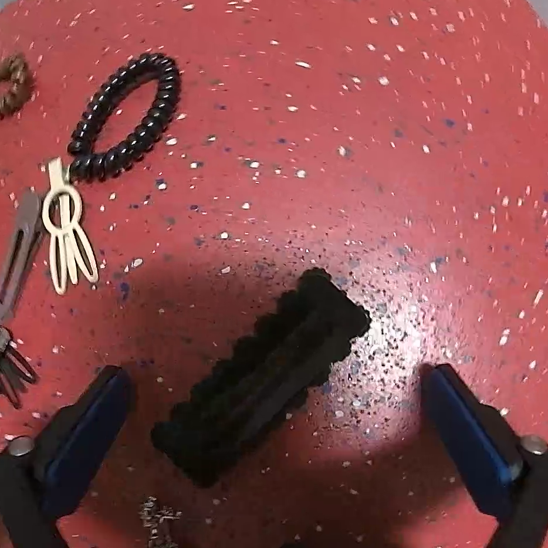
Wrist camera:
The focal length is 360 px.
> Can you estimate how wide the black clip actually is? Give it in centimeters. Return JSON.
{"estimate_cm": 2.5}
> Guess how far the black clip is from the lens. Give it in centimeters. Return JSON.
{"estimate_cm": 9.9}
